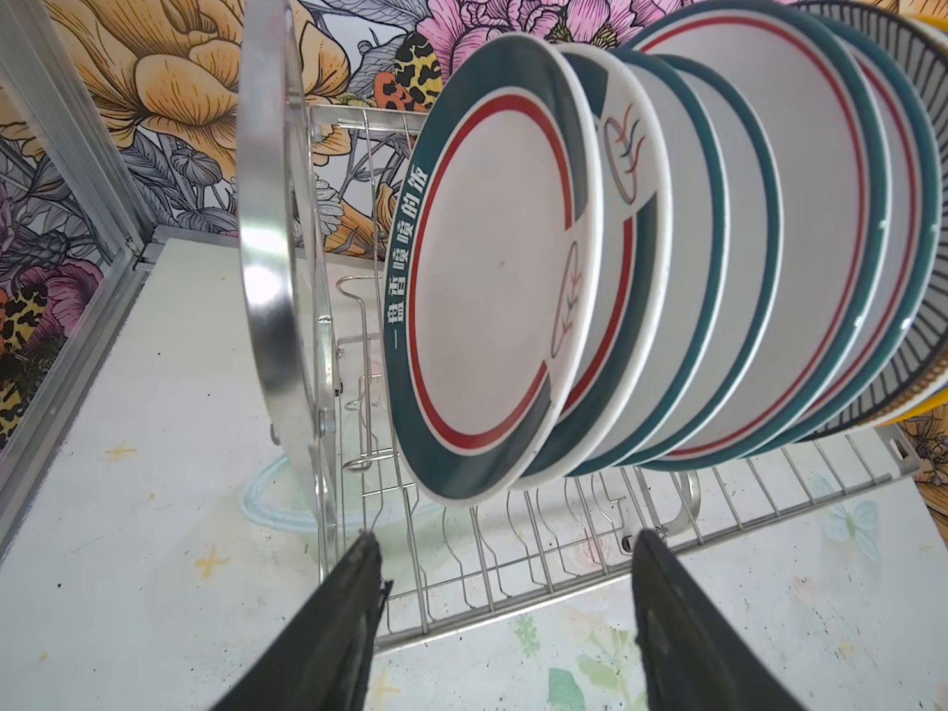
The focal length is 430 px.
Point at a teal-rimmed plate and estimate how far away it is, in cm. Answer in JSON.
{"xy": [492, 265], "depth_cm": 18.8}
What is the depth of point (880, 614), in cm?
54.6
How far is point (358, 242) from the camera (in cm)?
60.3
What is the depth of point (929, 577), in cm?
59.4
